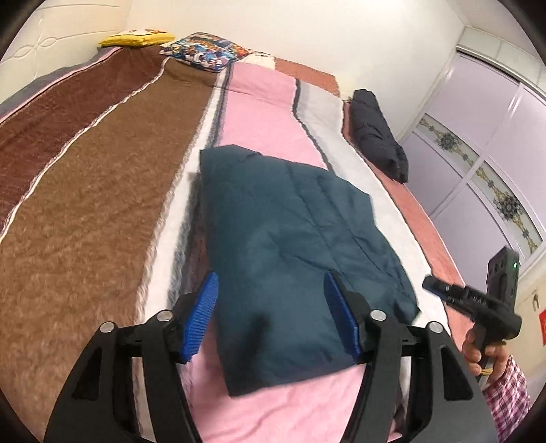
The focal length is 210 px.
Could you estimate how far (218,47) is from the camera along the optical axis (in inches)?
30.56

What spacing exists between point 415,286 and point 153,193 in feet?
2.014

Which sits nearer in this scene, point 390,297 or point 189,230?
point 390,297

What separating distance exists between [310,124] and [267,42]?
0.708 meters

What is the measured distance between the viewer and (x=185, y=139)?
0.429 metres

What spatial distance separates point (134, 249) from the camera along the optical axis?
231 millimetres

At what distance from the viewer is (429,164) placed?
1.404m

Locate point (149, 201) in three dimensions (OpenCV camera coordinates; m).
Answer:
(-0.187, -0.034, 0.287)

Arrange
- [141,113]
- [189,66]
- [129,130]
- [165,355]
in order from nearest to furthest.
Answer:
[165,355] < [129,130] < [141,113] < [189,66]

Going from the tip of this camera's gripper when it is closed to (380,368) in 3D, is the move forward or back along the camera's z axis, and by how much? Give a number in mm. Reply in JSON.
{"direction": "back", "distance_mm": 84}

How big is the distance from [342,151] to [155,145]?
2.485 ft

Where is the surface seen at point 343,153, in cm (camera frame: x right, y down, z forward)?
(31.2, -30.6, 84.6)

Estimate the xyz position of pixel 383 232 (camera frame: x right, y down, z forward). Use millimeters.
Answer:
(312, 23, 534)

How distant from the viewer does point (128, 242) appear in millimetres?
232

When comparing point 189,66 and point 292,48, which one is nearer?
point 189,66

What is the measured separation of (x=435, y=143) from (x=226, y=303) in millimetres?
2027

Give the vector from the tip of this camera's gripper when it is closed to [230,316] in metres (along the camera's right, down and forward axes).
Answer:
(-0.037, 0.051, 0.052)

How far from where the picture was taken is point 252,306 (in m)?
0.182

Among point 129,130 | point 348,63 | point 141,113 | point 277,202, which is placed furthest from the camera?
point 348,63

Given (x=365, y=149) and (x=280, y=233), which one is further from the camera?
(x=365, y=149)

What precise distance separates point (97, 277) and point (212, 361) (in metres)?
0.167

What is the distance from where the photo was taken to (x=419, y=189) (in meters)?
1.504

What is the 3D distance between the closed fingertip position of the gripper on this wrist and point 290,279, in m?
0.074

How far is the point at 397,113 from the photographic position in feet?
4.846

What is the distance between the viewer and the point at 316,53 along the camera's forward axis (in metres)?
1.076

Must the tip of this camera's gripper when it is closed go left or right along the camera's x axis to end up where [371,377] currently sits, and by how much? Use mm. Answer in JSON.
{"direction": "right", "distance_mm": 29}

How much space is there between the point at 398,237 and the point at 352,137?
0.777m
